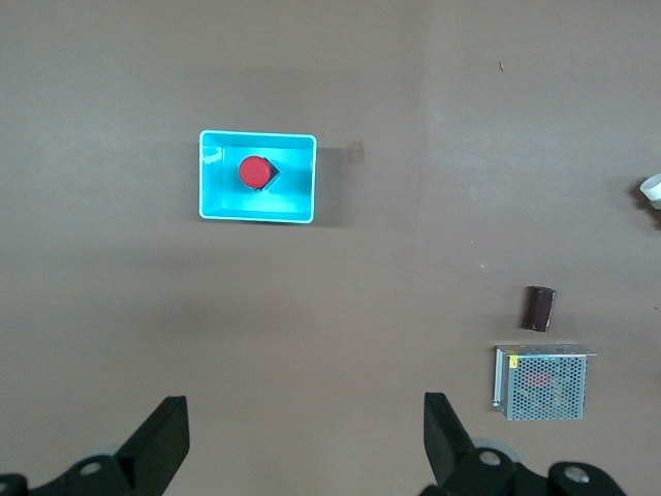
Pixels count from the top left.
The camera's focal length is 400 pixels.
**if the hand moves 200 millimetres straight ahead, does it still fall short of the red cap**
Yes.

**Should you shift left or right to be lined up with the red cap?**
Left.

